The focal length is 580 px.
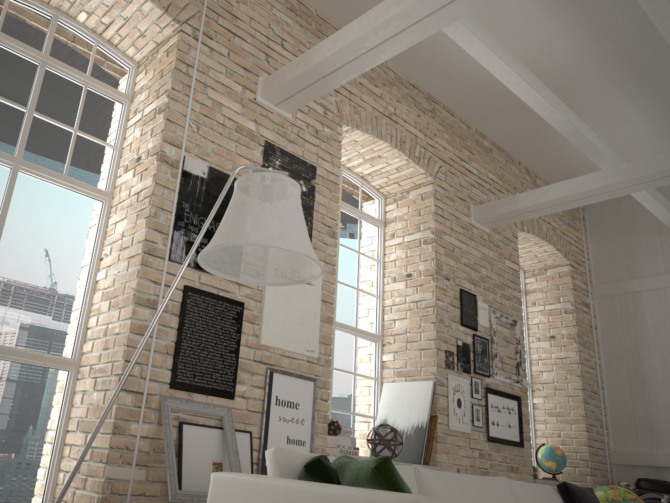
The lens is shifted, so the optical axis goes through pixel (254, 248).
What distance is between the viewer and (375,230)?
6529mm

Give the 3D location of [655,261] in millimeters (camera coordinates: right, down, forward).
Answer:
(5419, 177, 7876)

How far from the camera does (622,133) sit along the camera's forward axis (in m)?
6.91

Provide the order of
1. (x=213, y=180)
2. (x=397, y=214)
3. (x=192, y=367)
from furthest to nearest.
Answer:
(x=397, y=214), (x=213, y=180), (x=192, y=367)

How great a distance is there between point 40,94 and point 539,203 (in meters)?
4.86

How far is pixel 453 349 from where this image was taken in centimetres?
577

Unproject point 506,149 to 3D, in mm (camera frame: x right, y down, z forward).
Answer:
(3222, -1270, 7454)

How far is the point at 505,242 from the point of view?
6958mm

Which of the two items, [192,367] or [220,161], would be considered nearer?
[192,367]

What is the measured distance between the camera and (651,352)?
761 centimetres

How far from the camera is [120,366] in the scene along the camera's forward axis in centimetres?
352

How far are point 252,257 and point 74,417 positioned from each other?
2213 millimetres

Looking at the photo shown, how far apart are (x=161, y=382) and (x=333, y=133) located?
280cm

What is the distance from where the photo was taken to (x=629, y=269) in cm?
810

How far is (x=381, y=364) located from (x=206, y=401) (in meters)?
2.76

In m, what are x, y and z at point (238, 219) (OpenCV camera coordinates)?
(-0.05, -0.10, 1.98)

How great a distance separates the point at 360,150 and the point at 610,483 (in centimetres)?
542

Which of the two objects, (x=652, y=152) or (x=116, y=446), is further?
(x=652, y=152)

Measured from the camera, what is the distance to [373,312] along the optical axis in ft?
20.3

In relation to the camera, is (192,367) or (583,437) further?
(583,437)

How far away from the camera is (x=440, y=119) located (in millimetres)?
6568

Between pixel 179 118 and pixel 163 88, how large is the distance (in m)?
0.30

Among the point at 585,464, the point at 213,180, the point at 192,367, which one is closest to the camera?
the point at 192,367
